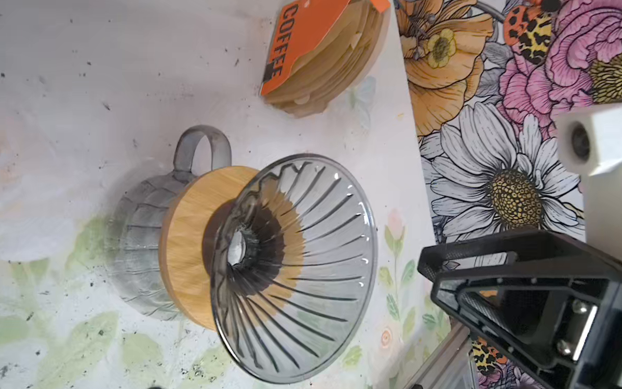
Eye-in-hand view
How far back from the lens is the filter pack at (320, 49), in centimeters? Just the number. 35.7
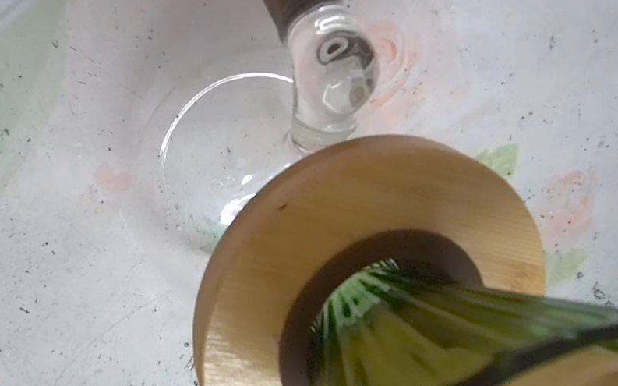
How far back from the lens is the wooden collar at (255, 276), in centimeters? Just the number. 12.8
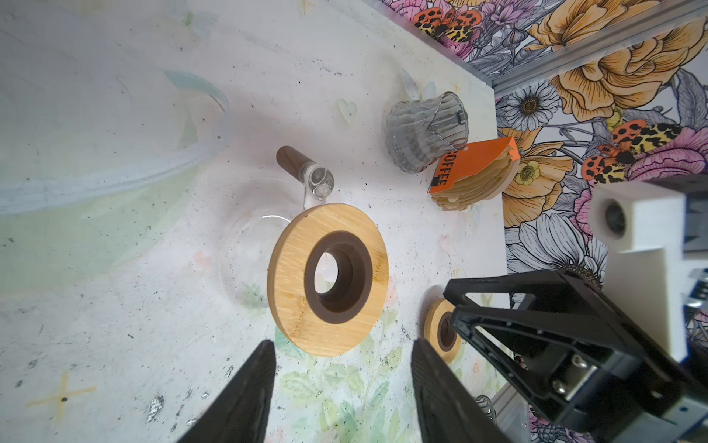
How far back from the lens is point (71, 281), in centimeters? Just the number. 18.2
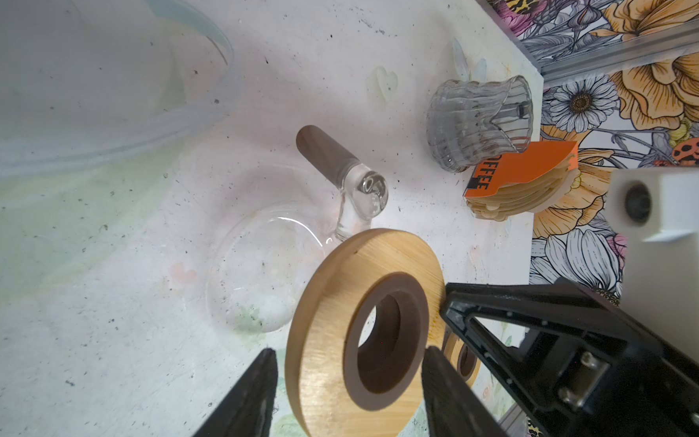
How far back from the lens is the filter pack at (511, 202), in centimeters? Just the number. 39.8
